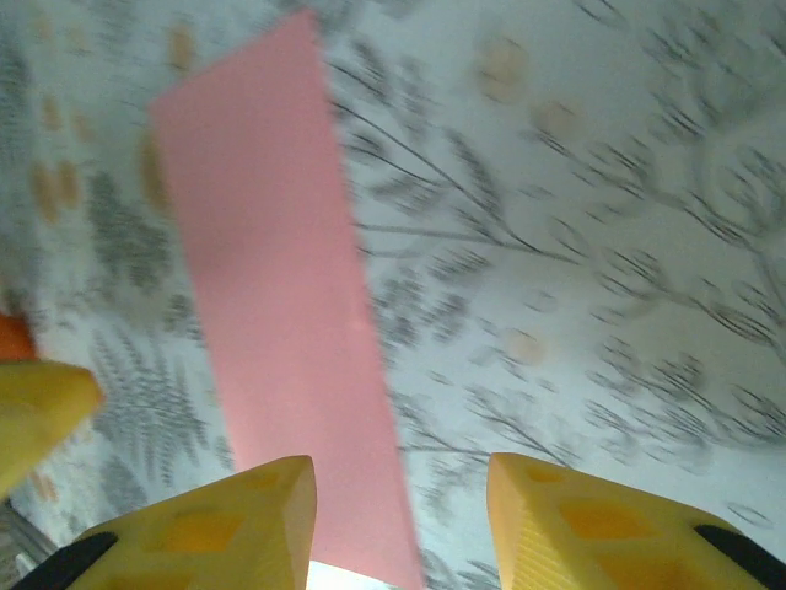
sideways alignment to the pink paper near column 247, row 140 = Left: 5.3 centimeters
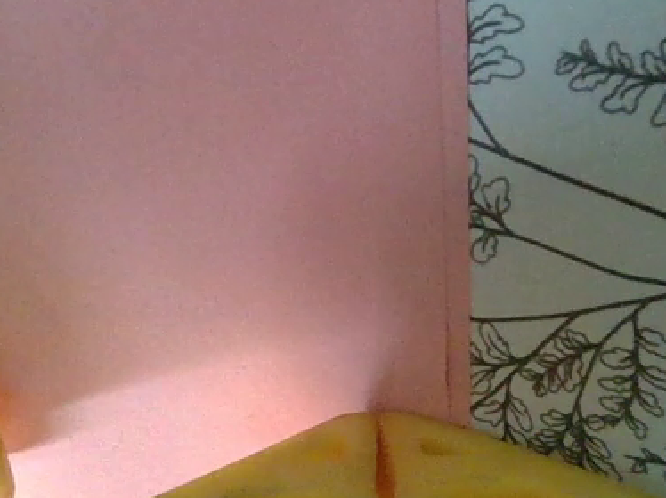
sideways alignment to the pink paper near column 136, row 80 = Left: 3.1 centimeters
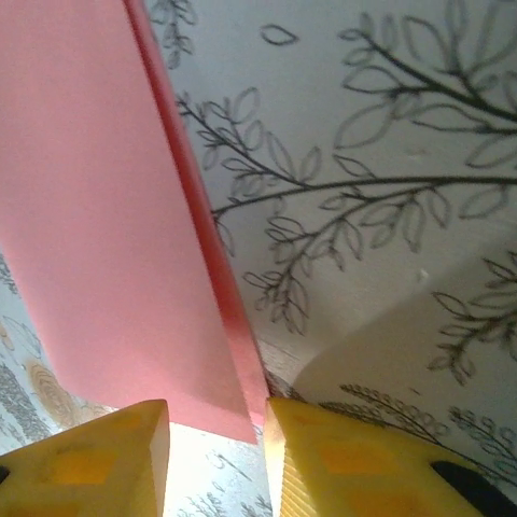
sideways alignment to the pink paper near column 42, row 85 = Left: 4.1 centimeters
